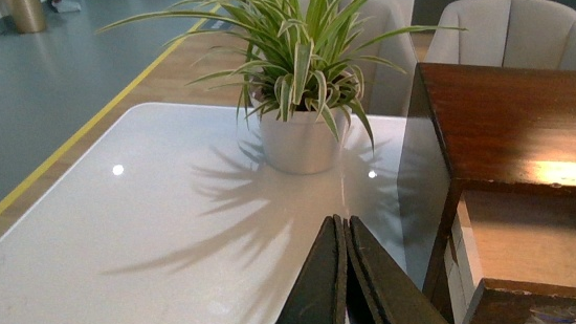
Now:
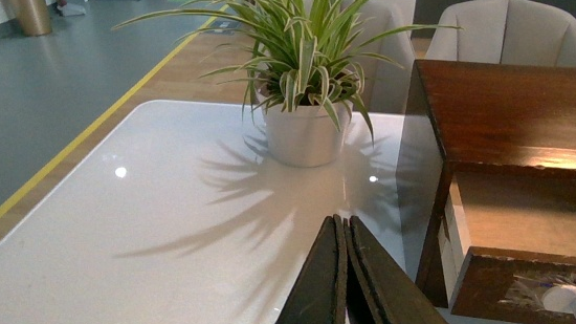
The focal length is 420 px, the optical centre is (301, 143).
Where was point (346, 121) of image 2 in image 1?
[344, 126]
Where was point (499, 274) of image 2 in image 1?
[513, 308]
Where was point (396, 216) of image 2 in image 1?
[398, 227]
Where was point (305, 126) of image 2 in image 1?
[302, 132]
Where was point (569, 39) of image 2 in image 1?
[574, 37]
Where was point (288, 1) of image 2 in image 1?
[283, 1]
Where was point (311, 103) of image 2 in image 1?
[308, 109]
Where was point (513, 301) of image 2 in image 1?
out of view
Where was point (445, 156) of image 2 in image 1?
[452, 173]
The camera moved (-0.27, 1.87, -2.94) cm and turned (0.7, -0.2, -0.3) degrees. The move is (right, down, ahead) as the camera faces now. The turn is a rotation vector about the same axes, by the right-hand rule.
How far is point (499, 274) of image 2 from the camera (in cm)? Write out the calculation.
Same point in image 1: (513, 308)
Lens distortion: small
Without the rotation = (513, 308) rotated by (-0.7, 0.2, 0.3) degrees = (515, 315)
Shift in y = 315 - 274 = 41 px
Pixels from centre = 315 - 143 = 172 px
Depth = (focal length × move down - pixels from centre × move ahead) / shift = (420 × 1.87 - 172 × (-2.94)) / 41 = (785.4 - (-505.68)) / 41 = 1291.08 / 41 = 31.5 cm
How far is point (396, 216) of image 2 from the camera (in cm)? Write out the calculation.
Same point in image 1: (398, 227)
Lens distortion: small
Without the rotation = (398, 227) rotated by (-0.7, 0.2, 0.3) degrees = (399, 233)
Shift in y = 233 - 216 = 17 px
Pixels from centre = 233 - 143 = 90 px
Depth = (focal length × move down - pixels from centre × move ahead) / shift = (420 × 1.87 - 90 × (-2.94)) / 17 = (785.4 - (-264.6)) / 17 = 1050 / 17 = 61.8 cm
